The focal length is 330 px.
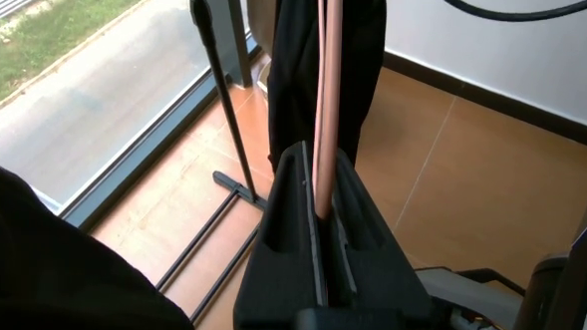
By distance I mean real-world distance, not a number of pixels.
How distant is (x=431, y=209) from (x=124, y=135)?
1219 millimetres

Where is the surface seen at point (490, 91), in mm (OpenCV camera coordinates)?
(795, -297, 1300)

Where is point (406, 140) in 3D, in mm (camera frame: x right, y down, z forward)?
(455, -101, 1308)

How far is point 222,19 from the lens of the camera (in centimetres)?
125.4

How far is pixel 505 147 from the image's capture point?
1.276 meters

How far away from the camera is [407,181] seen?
3.948ft

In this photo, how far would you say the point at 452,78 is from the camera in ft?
4.434

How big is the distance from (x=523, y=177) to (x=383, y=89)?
0.652 meters

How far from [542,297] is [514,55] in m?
1.086

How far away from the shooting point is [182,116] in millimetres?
1406

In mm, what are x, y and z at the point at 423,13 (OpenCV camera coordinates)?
(489, -572, 1220)

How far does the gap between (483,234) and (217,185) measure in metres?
0.964

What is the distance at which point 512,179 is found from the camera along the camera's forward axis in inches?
47.06

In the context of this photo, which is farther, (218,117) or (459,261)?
(218,117)

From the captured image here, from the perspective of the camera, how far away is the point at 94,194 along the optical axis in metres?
1.206

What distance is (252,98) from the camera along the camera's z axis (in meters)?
1.505

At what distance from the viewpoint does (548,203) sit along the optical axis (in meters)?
1.139

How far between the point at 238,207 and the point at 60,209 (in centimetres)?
65.6
